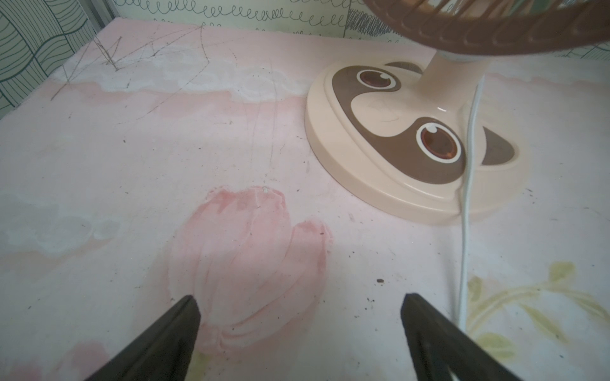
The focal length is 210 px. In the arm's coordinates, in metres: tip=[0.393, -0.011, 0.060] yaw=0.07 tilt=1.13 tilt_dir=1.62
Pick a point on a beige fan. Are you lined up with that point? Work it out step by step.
Beige fan: at (390, 109)
Where the gripper would land if lowered vertically: (298, 322)
Offset right in the image ~ 0.084 m
Offset up in the image ~ 0.157 m
Image right, in the arm's axes = (cos(yaw), sin(yaw)) = (cos(0.07), sin(0.07)) = (0.998, 0.070)
Image up, in the arm's axes = (-sin(yaw), cos(yaw)) = (-0.070, 0.998)
Move = offset right * image right + offset up * image up = 0.084 * (0.998, 0.070) + 0.157 * (-0.070, 0.998) = (0.073, 0.163) m
Goal = tip + move = (0.393, -0.011) + (0.073, 0.163) = (0.466, 0.152) m
Distance to move = sqrt(0.073**2 + 0.163**2) = 0.179 m
Lined up (within 0.02 m)? 0.179 >= 0.02, so no
